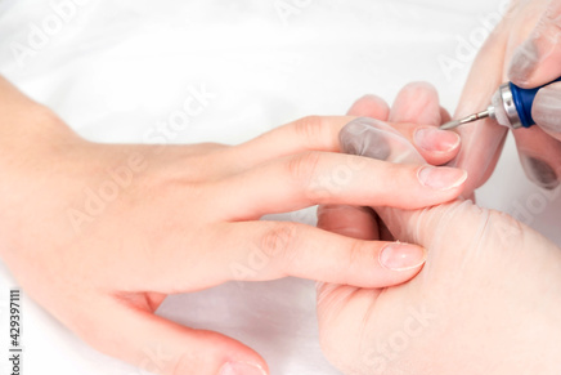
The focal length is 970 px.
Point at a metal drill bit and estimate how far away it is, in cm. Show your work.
Location: (466, 120)
Edges: (440, 128), (490, 112)
Span in pixels = √((490 − 440)² + (128 − 112)²) = 52 px
Physical span ≈ 1.7 cm
Depth = focal length × physical span ÷ span in pixels = 970 × 1.7 ÷ 52 = 31.7 cm
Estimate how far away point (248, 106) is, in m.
0.376
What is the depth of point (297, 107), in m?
0.376
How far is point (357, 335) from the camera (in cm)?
27.9
